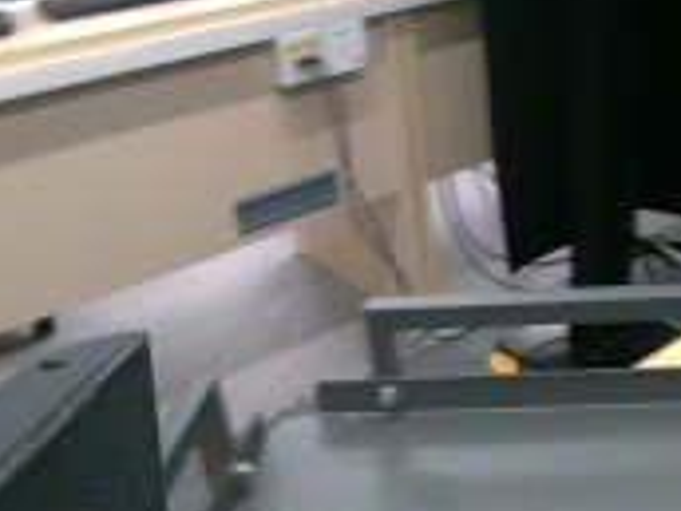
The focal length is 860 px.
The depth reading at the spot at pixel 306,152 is 1.76 m.
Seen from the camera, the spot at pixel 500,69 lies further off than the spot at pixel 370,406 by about 1.18 m.
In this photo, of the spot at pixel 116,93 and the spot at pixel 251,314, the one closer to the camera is the spot at pixel 116,93.
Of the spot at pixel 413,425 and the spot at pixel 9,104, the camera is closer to the spot at pixel 413,425.
